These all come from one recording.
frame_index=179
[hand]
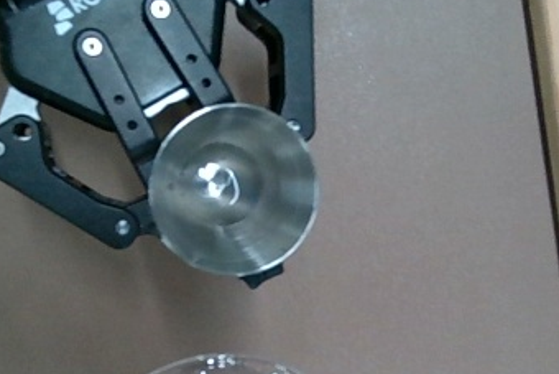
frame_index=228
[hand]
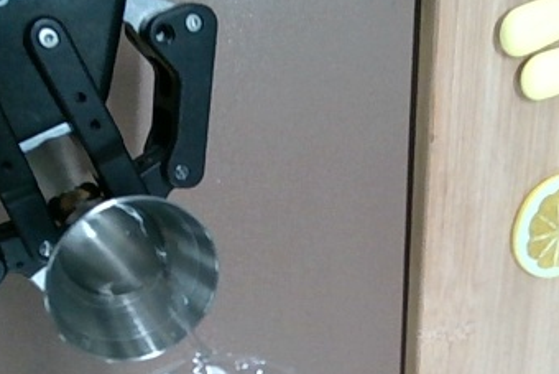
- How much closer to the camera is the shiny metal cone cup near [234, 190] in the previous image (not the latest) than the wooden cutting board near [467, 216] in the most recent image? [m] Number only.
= 0.152
